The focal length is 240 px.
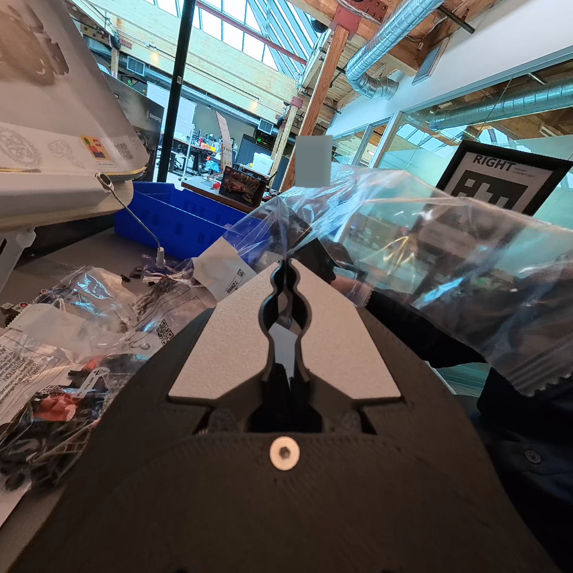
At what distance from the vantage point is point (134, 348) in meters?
0.249

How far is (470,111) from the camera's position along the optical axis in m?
3.111

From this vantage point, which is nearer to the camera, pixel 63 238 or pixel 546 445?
pixel 546 445

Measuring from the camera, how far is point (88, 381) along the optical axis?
20.4 cm

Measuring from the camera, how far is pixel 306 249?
0.201 meters

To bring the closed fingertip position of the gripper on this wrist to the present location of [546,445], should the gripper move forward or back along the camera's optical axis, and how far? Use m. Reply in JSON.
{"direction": "forward", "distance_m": 0.151}

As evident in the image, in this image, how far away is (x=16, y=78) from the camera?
5.42 inches

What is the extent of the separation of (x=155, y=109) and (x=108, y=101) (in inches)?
18.35

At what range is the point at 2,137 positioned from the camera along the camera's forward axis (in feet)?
0.392

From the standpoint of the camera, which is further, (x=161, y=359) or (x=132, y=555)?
(x=161, y=359)

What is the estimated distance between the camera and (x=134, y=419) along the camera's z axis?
5.9 cm

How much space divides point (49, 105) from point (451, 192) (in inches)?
33.96

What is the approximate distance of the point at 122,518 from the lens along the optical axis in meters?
0.041

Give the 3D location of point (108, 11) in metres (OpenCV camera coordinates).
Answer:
(-3.514, -5.438, 4.753)

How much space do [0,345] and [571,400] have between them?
0.584m

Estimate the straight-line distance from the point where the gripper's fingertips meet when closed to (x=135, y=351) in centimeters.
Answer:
19.8

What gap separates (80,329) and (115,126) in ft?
0.634

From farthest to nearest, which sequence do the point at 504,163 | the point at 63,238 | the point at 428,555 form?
the point at 504,163, the point at 63,238, the point at 428,555

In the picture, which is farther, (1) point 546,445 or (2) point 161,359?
(1) point 546,445

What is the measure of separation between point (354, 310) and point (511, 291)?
12.1 centimetres

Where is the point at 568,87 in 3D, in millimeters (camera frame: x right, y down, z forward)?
(2599, -1833, 2212)

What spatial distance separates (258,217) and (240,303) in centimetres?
10.8

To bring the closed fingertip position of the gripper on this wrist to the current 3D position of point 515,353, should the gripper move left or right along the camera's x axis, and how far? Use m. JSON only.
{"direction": "right", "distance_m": 0.136}

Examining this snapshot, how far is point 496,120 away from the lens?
3.008 m

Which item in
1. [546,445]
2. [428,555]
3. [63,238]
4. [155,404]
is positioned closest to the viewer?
[428,555]

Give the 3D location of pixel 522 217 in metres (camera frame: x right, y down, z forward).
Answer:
(0.150, -0.044, 0.153)

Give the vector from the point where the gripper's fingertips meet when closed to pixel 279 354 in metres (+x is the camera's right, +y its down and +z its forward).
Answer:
(-0.010, 0.115, 0.200)
